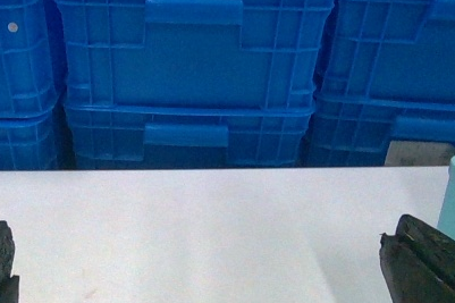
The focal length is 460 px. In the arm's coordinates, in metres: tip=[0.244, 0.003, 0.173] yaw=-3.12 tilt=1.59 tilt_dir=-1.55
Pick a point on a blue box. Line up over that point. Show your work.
Blue box: pixel (203, 39)
Spot straight below the gripper: below the image
Offset right in the image ≈ 0.036 m
Offset up in the image ≈ 0.418 m
Image right, in the arm's axes = (cos(yaw), sin(yaw)) = (cos(-3.12), sin(-3.12)) = (-1.000, -0.022)
Image up, in the arm's axes = (-sin(yaw), cos(yaw)) = (0.022, -1.000)
Move = offset right × image right + offset up × image up = 0.036 × (-1.000, -0.022) + 0.418 × (0.022, -1.000) = (-0.027, -0.419) m
New position = tip + move = (0.244, 0.003) + (-0.027, -0.419) = (0.217, -0.416) m
Length of the move = √((-0.027)² + (-0.419)²) = 0.420 m
Lined up before moving (within 0.02 m)? 0.420 ≥ 0.02, so no
